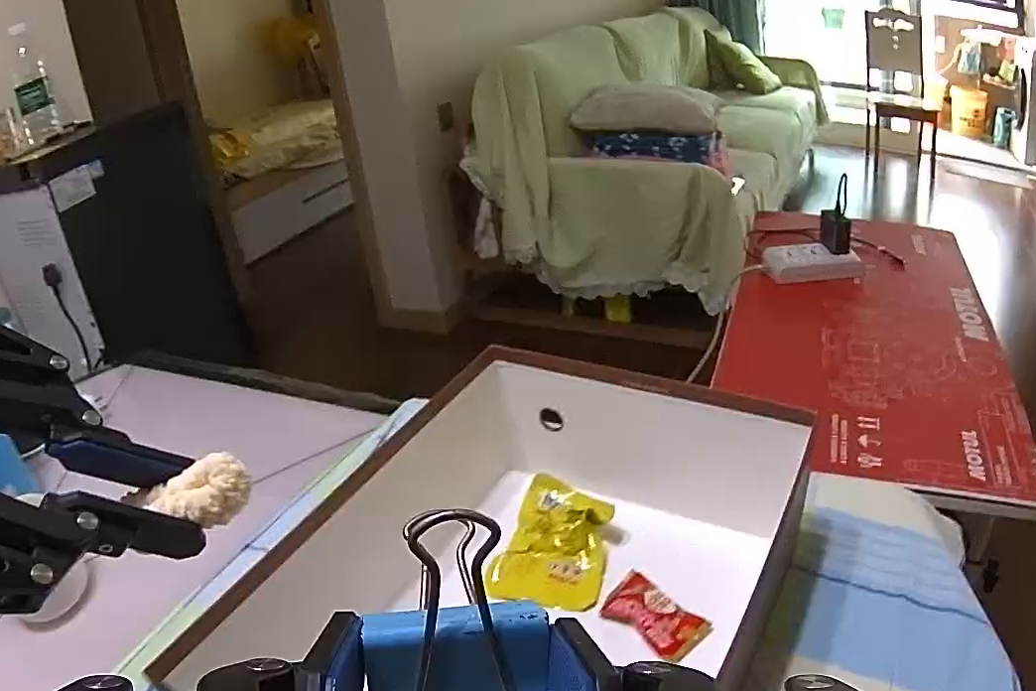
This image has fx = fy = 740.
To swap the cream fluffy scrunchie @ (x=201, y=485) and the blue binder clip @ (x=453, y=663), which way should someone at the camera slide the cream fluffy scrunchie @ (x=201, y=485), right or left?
right
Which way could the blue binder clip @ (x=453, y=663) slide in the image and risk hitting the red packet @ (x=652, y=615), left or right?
right
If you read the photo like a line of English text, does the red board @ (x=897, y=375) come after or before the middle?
after
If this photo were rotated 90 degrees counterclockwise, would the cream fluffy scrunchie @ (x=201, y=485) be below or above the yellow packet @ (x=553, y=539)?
below
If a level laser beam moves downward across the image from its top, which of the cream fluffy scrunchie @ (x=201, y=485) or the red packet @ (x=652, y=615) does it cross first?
the cream fluffy scrunchie
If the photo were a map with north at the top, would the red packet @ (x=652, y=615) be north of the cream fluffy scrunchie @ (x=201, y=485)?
no
